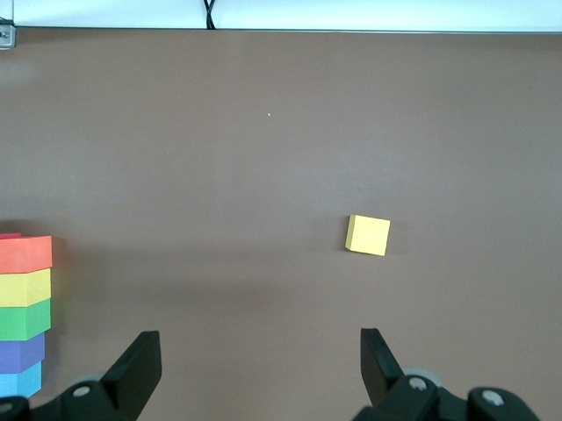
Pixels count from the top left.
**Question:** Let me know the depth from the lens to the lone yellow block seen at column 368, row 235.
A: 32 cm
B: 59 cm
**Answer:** B

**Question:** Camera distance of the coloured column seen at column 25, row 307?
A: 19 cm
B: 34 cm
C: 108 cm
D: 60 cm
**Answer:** D

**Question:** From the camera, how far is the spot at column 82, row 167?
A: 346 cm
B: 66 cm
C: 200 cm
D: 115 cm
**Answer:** B

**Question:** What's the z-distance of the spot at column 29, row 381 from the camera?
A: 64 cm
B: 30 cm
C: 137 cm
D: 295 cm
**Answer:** A

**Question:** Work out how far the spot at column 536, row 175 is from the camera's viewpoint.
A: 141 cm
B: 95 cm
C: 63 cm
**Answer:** C

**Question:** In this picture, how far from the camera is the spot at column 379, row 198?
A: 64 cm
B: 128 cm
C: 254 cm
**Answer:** A

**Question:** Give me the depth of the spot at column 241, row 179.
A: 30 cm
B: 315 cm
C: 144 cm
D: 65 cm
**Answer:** D

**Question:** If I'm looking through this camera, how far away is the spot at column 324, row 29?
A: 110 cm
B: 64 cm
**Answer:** B

